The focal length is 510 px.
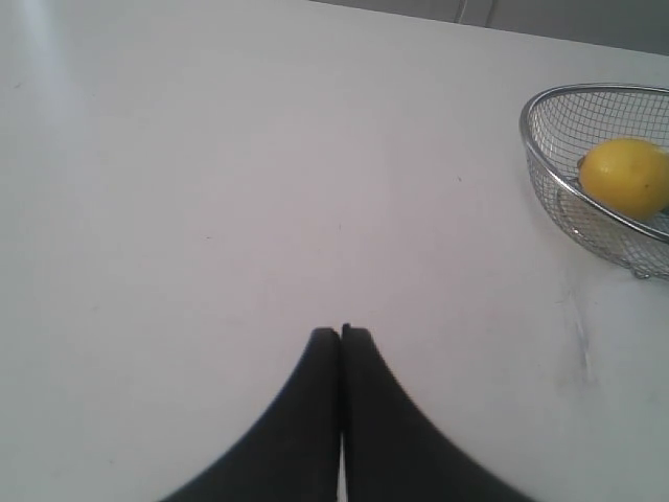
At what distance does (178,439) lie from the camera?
23.5 centimetres

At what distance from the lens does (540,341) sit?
1.005ft

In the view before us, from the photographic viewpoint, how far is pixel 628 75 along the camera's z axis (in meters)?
0.648

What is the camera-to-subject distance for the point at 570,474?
24.8cm

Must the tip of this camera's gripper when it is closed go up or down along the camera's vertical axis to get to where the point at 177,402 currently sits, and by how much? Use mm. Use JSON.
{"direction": "down", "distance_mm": 52}

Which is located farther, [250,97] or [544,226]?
[250,97]

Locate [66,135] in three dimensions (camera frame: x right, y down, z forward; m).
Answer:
(-0.202, -0.070, 0.394)

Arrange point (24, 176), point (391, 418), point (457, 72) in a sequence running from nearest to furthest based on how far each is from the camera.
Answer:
point (391, 418) → point (24, 176) → point (457, 72)

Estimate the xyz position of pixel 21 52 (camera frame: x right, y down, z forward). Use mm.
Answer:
(-289, -162, 481)

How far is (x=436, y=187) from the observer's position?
40.8 cm

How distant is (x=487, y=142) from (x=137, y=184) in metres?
0.305

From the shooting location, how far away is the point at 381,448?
7.1 centimetres

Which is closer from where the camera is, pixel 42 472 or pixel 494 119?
pixel 42 472

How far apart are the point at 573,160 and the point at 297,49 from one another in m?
0.312

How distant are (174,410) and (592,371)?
22.8 centimetres

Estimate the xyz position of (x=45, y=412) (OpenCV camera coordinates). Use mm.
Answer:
(-131, 84, 237)

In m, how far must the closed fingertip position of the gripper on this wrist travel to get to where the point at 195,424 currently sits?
0.151

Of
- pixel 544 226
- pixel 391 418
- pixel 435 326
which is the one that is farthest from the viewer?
pixel 544 226

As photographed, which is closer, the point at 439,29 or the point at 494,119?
the point at 494,119

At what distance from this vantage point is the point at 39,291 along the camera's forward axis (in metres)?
0.285

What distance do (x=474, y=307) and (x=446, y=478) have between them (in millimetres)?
266

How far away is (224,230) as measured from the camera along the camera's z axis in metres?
0.338

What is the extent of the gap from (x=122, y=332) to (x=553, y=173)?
0.275 metres

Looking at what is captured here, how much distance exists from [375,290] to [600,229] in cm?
19.2

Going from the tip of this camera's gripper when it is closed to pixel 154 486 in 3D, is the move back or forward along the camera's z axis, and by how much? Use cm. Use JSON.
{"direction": "forward", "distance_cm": 10.1}

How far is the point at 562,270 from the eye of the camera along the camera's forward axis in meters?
0.357

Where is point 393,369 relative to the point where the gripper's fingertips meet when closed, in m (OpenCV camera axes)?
(0.031, 0.044, 0.158)
